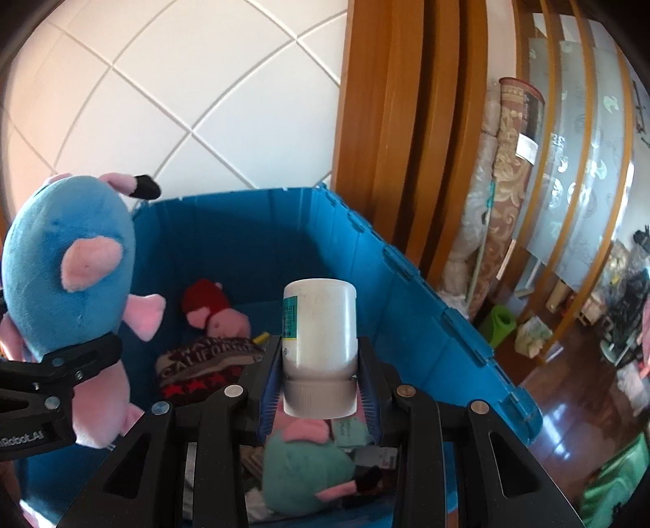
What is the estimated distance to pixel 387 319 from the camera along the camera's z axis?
287 millimetres

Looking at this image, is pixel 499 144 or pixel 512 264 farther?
pixel 512 264

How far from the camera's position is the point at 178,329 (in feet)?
1.544

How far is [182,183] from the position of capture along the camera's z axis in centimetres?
64.7

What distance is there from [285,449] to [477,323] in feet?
3.964

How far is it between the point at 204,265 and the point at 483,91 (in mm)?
972

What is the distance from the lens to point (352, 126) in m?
0.585

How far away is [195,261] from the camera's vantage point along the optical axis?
515mm

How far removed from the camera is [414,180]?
0.691 m

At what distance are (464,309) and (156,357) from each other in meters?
1.067

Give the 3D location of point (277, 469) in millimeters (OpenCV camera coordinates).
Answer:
(-44, 192, 194)

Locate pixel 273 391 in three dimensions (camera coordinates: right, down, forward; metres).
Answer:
(-0.018, 0.044, 0.088)

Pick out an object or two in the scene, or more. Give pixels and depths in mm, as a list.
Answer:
- teal plush (300,471): 189 mm
- red hat (214,308): 483 mm
- white bottle (320,325): 104 mm
- blue bin (410,267): 252 mm

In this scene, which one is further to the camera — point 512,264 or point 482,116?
point 512,264

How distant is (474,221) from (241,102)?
858 mm

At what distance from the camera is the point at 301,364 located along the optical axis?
0.326 ft

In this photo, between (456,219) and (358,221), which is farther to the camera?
(456,219)

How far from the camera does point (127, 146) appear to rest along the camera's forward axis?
1.698ft
